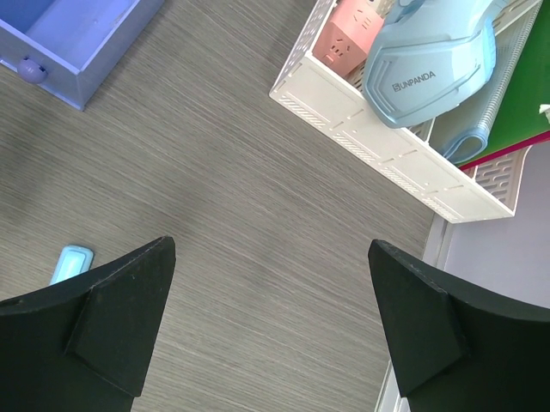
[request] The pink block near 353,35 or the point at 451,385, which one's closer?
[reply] the point at 451,385
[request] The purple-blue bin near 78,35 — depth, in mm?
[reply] approx. 311 millimetres
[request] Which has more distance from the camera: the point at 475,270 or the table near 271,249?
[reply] the point at 475,270
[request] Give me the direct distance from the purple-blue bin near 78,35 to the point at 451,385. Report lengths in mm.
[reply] approx. 382 millimetres
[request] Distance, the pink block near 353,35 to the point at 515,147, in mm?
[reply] approx. 204 millimetres
